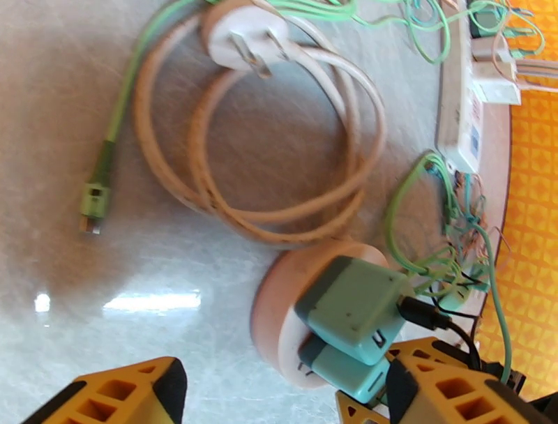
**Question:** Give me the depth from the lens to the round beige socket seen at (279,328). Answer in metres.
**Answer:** 0.145

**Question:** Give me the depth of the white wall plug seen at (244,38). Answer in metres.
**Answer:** 0.103

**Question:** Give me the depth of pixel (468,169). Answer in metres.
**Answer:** 0.274

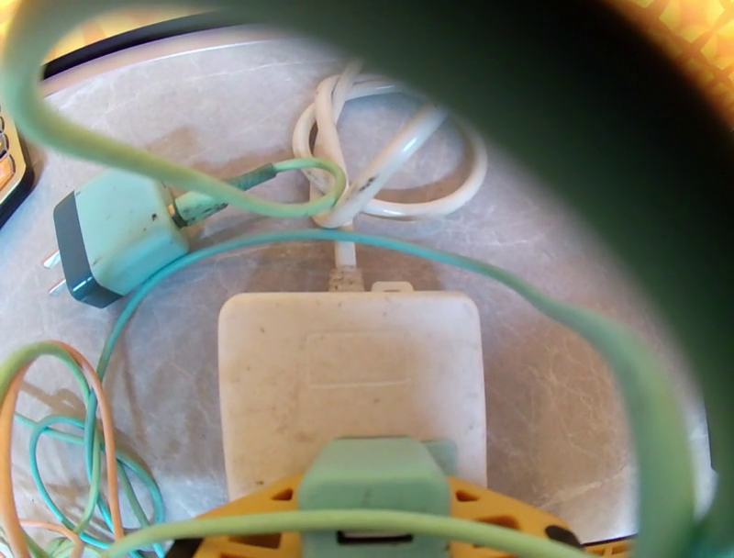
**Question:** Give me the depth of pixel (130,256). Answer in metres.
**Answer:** 0.104

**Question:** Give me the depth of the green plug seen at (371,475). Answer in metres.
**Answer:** 0.058

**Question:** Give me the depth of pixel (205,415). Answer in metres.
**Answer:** 0.122

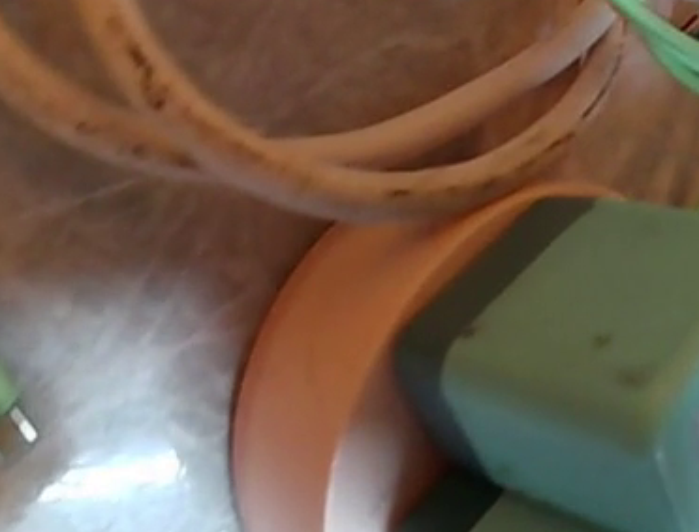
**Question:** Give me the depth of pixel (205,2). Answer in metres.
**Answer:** 0.115

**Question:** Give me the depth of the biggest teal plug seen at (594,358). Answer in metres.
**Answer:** 0.091

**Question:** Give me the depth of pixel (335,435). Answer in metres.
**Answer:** 0.111

